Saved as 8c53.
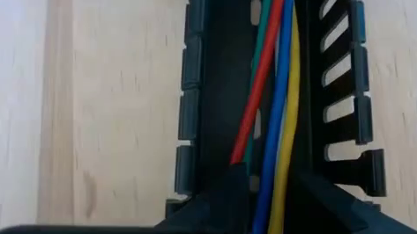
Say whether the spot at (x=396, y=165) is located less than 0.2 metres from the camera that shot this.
yes
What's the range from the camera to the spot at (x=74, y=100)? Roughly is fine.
The camera is 0.12 metres from the spot at (x=74, y=100).
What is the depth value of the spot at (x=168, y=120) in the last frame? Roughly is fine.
Estimated at 0.12 metres.
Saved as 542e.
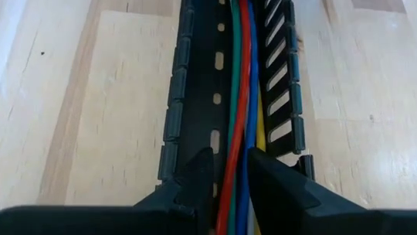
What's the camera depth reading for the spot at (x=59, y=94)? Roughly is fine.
Approximately 0.13 metres.
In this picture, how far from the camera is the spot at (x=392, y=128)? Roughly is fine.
Estimated at 0.16 metres.
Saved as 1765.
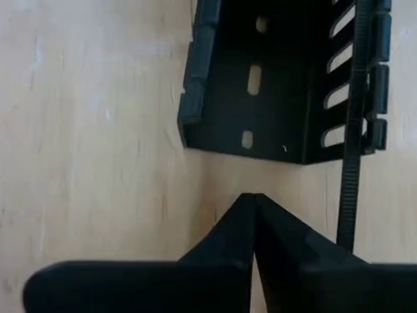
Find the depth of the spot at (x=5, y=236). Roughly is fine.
About 0.10 metres from the camera.
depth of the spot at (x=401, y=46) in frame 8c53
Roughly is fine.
Approximately 0.12 metres.
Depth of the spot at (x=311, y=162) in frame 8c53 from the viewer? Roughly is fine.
It's about 0.11 metres away.
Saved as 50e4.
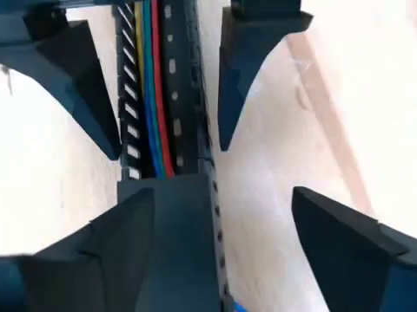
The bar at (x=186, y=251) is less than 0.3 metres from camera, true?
yes
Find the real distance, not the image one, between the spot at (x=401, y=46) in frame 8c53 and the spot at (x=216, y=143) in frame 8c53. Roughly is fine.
Around 0.09 metres.
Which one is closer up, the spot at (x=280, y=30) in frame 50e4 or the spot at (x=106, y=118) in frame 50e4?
The spot at (x=280, y=30) in frame 50e4 is closest.
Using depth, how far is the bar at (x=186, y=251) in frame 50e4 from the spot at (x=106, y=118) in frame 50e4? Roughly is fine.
They're about 0.08 metres apart.
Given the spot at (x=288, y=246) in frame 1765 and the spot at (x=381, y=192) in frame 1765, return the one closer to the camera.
That's the spot at (x=288, y=246) in frame 1765.
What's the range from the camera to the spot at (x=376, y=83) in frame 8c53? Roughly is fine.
I'd estimate 0.11 metres.
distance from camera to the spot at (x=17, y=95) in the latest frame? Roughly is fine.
Estimated at 0.23 metres.
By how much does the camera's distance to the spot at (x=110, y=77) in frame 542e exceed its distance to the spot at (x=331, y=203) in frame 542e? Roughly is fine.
Depth difference is 0.08 metres.
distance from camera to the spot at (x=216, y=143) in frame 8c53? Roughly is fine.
Looks like 0.11 metres.
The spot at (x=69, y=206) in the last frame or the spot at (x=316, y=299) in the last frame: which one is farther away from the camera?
The spot at (x=69, y=206) in the last frame is more distant.
